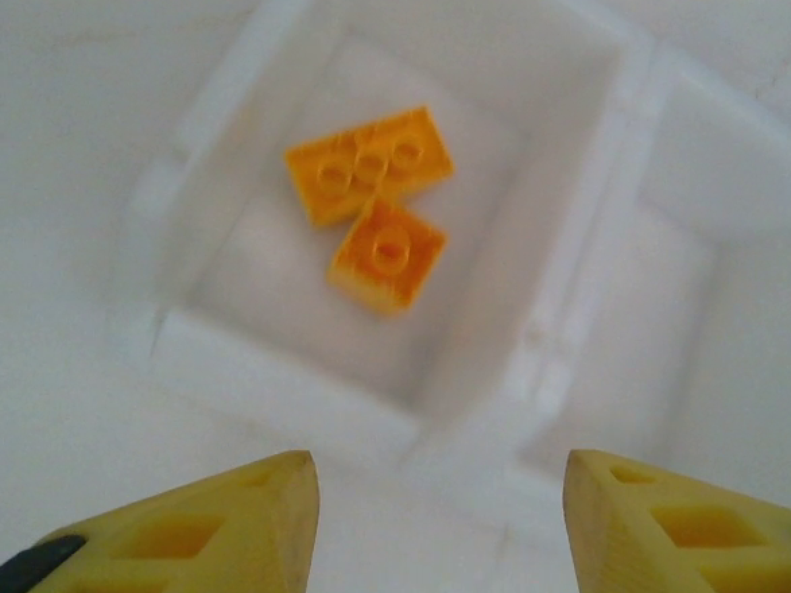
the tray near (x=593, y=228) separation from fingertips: 11 cm
